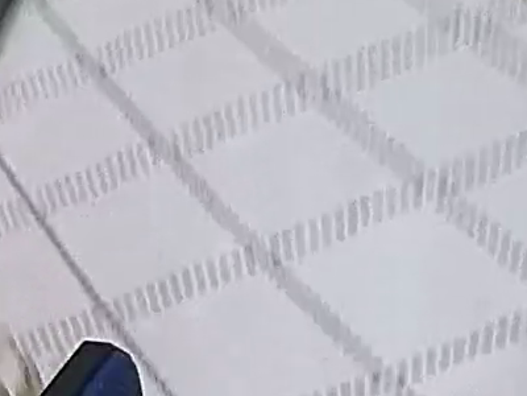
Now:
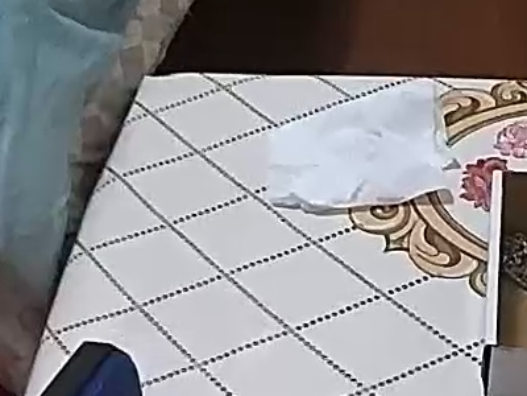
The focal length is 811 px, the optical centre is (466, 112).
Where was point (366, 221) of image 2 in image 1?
out of view
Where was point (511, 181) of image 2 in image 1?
out of view
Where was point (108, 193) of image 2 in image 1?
out of view
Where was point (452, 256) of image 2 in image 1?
out of view
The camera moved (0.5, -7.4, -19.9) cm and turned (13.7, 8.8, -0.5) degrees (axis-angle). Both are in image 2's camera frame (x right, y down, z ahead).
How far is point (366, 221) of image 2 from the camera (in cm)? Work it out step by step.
In image 1: out of view, so can't triangulate
Depth by eye: about 54.9 cm
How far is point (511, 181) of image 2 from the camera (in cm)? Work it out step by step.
In image 1: out of view, so can't triangulate
Depth by eye: about 49.5 cm
